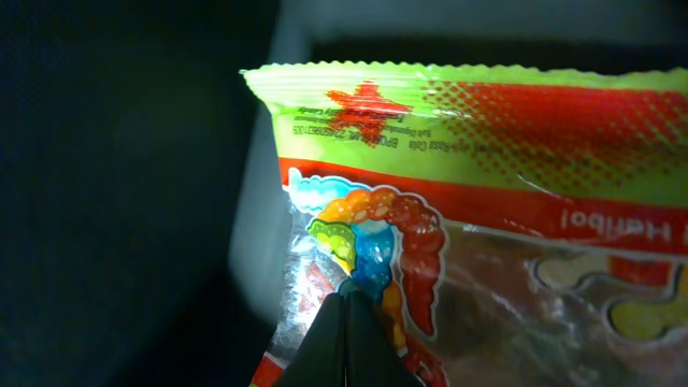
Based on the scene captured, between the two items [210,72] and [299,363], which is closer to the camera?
[299,363]

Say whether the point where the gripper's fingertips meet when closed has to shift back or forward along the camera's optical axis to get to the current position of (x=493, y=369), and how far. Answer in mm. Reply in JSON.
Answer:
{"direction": "back", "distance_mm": 21}

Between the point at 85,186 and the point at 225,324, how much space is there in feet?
0.245

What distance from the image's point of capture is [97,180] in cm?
7.3

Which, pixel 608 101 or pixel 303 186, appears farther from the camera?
pixel 303 186

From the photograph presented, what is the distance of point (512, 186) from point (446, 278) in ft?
0.079

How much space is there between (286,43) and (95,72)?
0.053m

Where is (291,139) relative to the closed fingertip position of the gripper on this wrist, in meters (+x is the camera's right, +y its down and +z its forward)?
(-0.013, -0.049, 0.001)

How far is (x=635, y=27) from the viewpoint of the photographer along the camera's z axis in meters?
0.066

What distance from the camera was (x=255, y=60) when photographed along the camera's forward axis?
0.331 feet

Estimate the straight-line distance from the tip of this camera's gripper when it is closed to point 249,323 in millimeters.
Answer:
48

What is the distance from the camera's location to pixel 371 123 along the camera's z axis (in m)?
0.085

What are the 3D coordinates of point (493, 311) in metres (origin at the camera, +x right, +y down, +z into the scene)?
(0.032, 0.025, 0.073)

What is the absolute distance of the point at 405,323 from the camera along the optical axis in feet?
0.268

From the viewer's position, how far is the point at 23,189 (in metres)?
0.062

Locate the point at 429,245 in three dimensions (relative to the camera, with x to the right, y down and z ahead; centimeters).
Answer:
(2.0, 1.2, 7.8)

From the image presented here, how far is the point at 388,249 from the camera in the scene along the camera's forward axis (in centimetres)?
8.2

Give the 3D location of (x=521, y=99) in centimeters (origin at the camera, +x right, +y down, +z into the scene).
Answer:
(3.7, -1.9, 7.0)

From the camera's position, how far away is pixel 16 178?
62 millimetres

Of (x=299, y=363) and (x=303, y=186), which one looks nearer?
(x=299, y=363)

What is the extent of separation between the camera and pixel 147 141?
80mm

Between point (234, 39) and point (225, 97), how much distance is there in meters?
0.015

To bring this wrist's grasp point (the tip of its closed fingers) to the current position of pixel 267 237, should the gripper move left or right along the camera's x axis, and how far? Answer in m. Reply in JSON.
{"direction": "left", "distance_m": 0.025}

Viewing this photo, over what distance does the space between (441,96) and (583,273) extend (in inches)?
1.80

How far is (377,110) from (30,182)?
0.071 m
